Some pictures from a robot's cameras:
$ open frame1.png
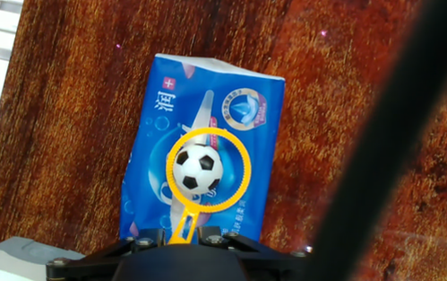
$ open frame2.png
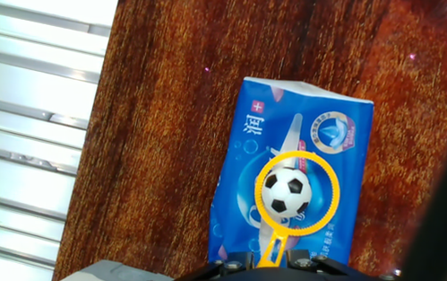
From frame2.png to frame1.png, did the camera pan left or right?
right

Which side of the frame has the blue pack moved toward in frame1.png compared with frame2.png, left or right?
left

